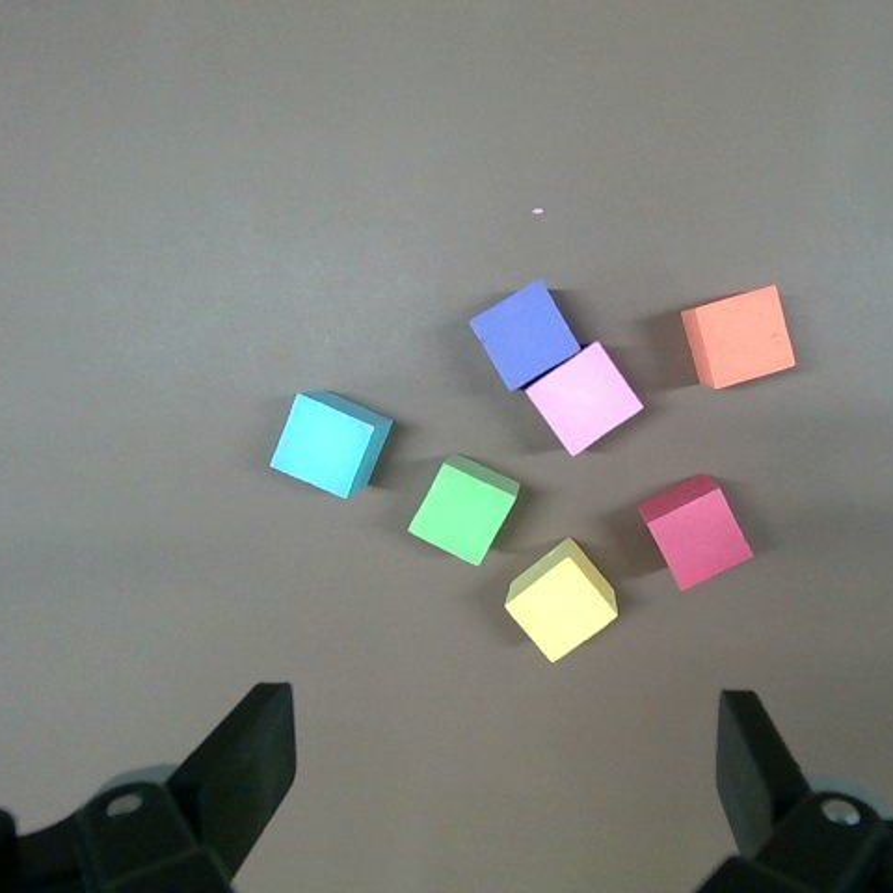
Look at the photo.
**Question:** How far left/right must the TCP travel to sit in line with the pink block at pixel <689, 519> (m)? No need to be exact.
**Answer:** 0.11 to the right

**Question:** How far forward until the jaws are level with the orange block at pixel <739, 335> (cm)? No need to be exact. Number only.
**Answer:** 36

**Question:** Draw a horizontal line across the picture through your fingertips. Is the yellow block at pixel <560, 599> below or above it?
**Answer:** above

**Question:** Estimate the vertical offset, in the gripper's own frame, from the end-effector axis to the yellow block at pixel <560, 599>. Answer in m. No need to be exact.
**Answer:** 0.08 down

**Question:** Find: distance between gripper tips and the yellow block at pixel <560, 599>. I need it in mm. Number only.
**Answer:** 384

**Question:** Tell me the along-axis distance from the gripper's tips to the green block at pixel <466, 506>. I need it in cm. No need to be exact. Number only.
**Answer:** 37

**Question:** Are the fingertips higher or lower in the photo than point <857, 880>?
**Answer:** higher

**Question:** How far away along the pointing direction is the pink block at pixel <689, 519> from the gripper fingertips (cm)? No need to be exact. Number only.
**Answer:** 37

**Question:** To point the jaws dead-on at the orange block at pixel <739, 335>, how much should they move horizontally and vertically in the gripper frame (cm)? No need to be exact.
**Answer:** 14 to the right, then 12 up

